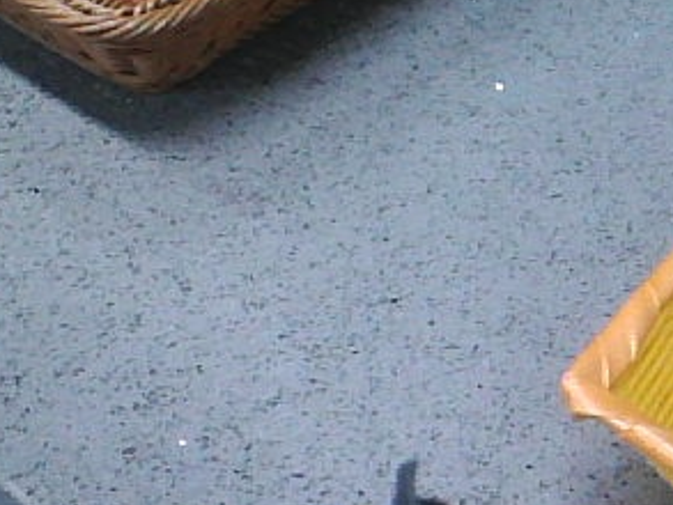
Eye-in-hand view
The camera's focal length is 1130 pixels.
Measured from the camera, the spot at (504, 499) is 37.2 cm away.
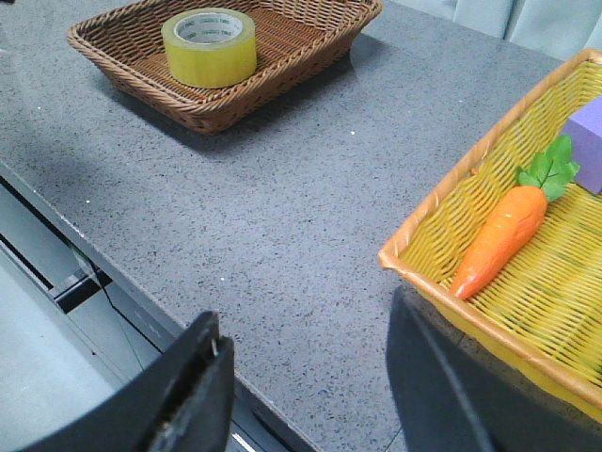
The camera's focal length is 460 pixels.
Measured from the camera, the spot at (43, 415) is 111.3 cm away.
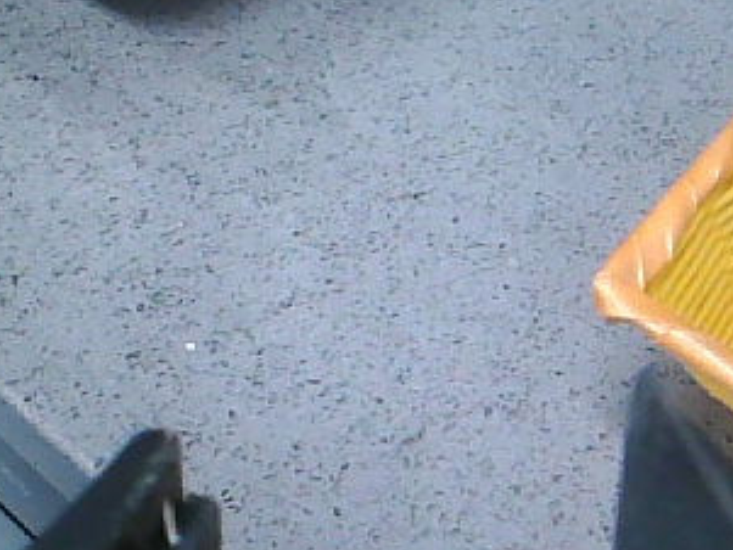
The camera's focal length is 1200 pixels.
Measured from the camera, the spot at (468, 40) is 49.0 cm away.
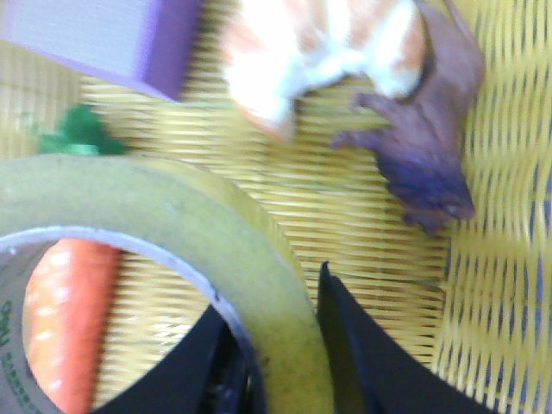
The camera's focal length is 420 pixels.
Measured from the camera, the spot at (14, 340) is 11.5 cm away.
